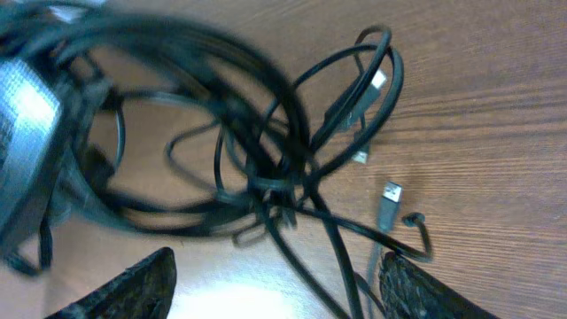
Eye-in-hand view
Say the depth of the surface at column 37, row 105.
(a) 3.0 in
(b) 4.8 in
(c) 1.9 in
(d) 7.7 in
(a)

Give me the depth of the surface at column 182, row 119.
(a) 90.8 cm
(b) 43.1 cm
(b)

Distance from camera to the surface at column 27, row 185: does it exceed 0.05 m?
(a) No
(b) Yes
(b)

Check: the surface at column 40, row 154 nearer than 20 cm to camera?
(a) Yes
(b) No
(a)

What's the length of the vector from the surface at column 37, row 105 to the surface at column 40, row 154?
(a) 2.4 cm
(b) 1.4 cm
(b)

